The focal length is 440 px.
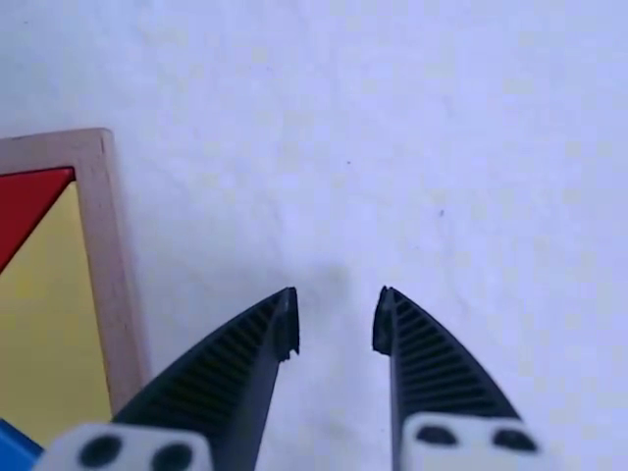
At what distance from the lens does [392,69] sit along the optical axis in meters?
0.13

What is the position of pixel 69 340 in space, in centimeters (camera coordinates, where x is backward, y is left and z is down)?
(-12.8, 7.4, 3.0)

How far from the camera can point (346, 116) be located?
133 millimetres

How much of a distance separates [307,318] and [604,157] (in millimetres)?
105

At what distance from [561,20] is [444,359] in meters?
0.11

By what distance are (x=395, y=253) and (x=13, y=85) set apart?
12.3cm

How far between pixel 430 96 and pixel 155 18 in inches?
3.28

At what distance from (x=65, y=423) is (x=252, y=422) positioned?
74mm

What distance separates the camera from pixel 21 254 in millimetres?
125

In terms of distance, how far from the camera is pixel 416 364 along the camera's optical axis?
0.313 ft

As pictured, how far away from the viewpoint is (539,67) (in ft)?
0.44

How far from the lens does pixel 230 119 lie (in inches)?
5.20

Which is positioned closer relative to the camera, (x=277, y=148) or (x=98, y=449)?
(x=98, y=449)

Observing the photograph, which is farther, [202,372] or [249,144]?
[249,144]

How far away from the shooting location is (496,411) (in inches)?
3.22

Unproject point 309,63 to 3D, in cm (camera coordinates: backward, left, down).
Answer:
(-13.1, 0.4, -5.1)

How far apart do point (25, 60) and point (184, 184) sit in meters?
0.06

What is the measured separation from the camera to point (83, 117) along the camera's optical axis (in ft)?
0.43

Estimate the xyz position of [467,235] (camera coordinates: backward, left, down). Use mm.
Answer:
(-139, -45, 0)

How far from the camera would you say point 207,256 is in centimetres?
13.6

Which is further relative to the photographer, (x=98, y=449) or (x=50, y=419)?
(x=50, y=419)
